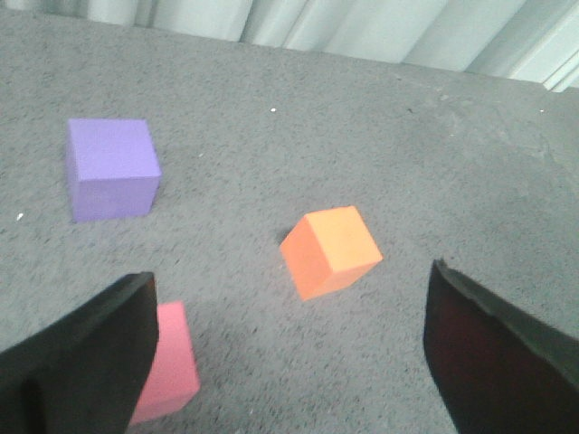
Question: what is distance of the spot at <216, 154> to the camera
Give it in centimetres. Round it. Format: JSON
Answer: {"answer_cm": 48}

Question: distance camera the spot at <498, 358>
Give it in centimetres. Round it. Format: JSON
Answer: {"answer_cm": 8}

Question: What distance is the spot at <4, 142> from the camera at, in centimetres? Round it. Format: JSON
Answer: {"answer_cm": 39}

